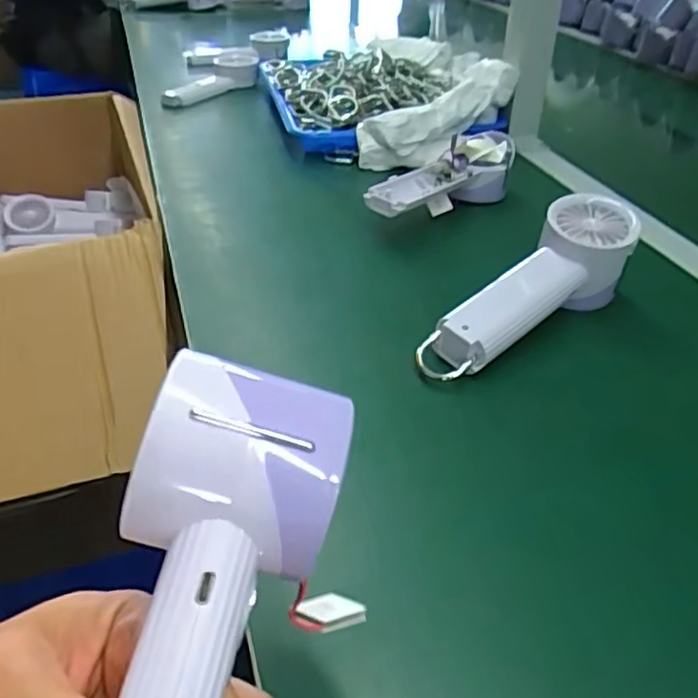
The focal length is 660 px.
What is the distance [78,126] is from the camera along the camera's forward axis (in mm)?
943

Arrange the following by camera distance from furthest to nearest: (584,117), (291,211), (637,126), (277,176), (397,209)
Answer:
(584,117) > (637,126) > (277,176) > (291,211) > (397,209)

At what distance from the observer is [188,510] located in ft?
0.656

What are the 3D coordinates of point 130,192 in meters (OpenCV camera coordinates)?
(-0.327, -0.234, 0.991)

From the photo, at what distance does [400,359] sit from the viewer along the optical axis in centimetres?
43.5

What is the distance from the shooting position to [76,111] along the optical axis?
36.79 inches

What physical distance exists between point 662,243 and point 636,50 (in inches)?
30.01

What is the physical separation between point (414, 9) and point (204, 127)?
1.447 metres

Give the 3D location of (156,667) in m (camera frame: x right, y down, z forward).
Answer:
(-0.050, 0.083, 0.172)

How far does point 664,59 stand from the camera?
3.637 feet

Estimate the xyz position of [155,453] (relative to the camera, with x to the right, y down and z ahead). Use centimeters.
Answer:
(-5.6, 3.0, 19.3)

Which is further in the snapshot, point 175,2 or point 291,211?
point 175,2

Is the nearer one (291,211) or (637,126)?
(291,211)

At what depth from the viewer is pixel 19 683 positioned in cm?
19.6

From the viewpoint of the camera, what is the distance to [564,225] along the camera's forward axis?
465 mm

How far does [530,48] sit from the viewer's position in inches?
28.33

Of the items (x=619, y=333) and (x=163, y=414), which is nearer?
(x=163, y=414)

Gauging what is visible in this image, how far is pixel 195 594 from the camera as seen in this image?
181 millimetres

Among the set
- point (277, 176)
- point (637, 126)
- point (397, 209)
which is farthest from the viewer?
point (637, 126)

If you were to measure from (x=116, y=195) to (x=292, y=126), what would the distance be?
0.364m

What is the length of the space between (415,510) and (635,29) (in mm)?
1164

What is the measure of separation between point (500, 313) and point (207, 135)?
1.654ft

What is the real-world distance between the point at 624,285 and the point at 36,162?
83.7 centimetres
